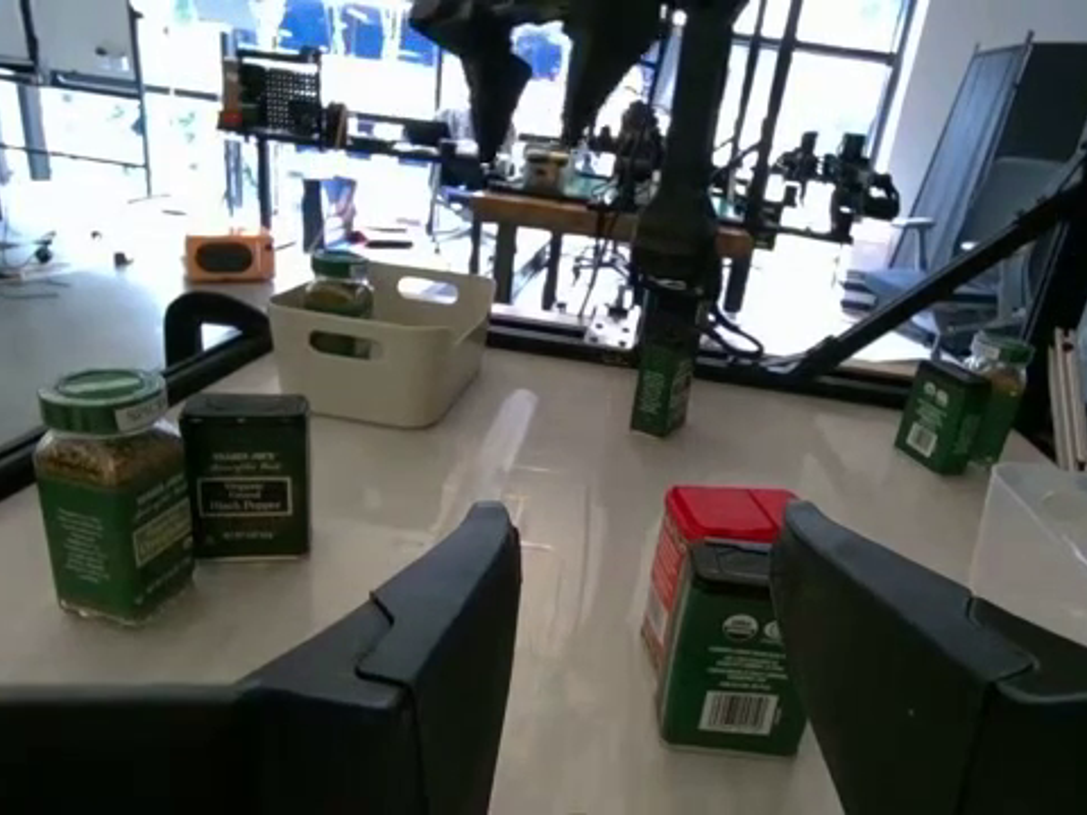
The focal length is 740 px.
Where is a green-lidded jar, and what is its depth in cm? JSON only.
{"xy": [107, 451], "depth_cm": 33.2}
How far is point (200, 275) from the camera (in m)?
3.60
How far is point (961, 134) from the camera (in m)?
3.44
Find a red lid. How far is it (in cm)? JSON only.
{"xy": [732, 512], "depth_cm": 32.4}
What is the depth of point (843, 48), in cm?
381.9
